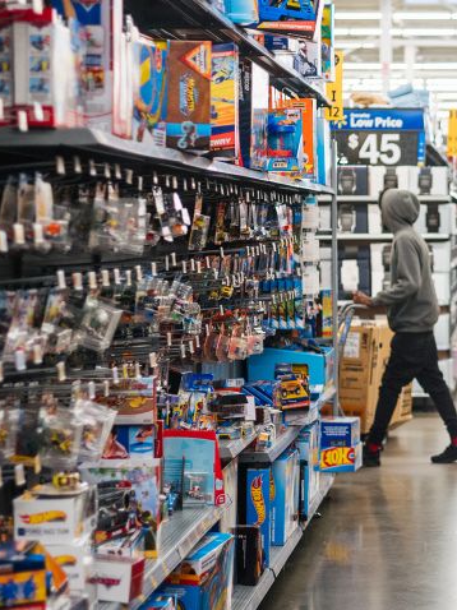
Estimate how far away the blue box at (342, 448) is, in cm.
672.7
